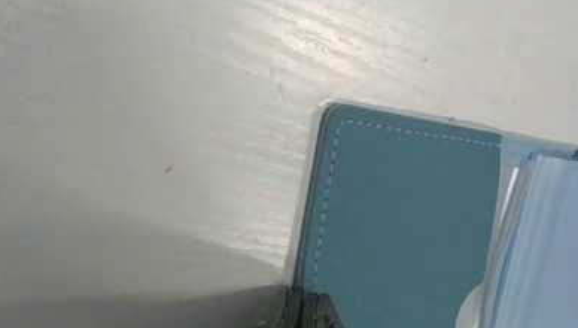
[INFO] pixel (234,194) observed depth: 13.5 cm.
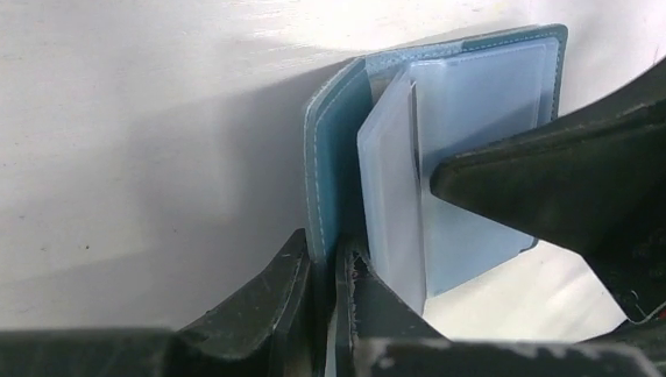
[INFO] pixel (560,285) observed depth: 30.2 cm.
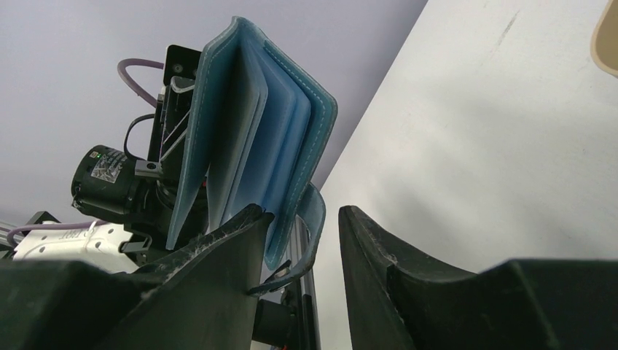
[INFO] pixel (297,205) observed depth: 14.0 cm.
